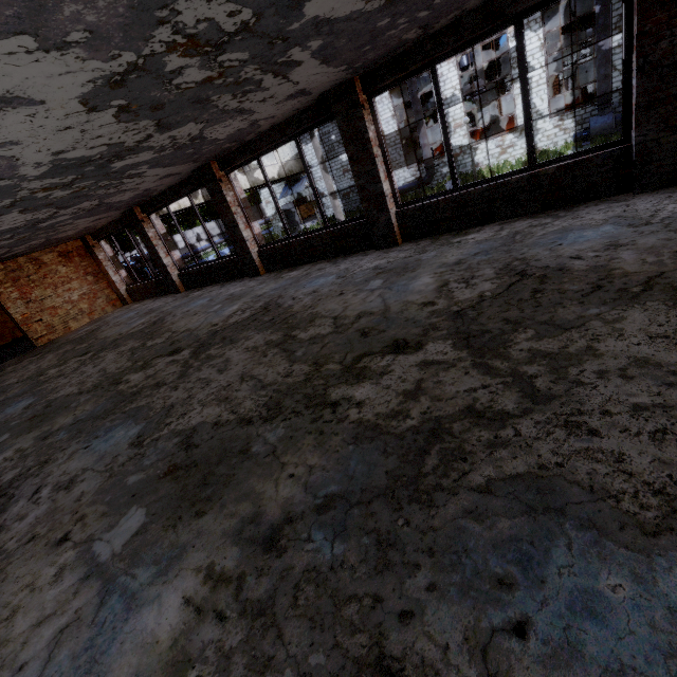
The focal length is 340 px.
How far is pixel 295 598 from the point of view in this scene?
5.49ft

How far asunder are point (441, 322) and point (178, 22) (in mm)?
3512

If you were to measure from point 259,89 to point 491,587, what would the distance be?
20.2ft

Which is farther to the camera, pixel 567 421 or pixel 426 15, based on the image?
pixel 426 15

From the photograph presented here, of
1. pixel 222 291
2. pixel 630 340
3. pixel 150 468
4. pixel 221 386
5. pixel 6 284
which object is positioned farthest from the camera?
pixel 6 284

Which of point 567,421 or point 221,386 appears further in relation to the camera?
point 221,386

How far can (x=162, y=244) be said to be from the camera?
12.3 meters

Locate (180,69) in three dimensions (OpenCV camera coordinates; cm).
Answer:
(-163, -277, 349)

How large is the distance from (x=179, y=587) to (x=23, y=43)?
368cm

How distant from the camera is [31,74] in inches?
105

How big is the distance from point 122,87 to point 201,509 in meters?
4.05

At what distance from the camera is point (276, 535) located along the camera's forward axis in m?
2.02

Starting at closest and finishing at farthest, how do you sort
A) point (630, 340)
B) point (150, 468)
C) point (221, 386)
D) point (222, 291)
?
point (630, 340) < point (150, 468) < point (221, 386) < point (222, 291)

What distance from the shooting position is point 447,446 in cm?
217

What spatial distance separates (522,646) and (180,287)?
44.7ft

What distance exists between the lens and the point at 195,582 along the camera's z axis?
6.36ft

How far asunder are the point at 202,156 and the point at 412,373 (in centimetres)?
767

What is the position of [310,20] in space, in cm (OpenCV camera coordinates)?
(-29, -331, 353)

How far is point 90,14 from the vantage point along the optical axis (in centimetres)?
229

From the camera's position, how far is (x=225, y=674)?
1.49m

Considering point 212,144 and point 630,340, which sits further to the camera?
point 212,144

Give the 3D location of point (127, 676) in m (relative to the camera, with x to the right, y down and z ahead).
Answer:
(-1.01, 1.62, 1.62)

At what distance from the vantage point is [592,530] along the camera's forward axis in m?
1.50
